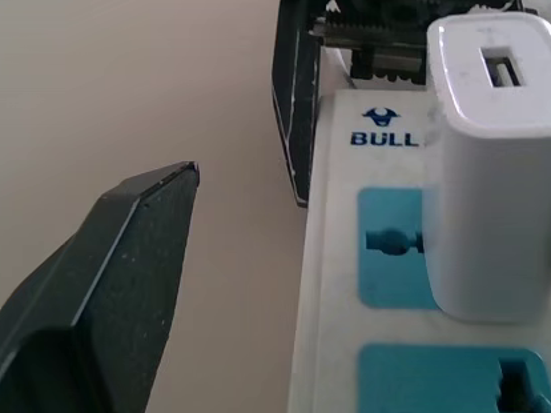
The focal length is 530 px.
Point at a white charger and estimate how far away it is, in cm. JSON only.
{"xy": [505, 168], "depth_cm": 8.0}
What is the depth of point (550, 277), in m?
0.09
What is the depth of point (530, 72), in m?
0.09
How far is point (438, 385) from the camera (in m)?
0.09
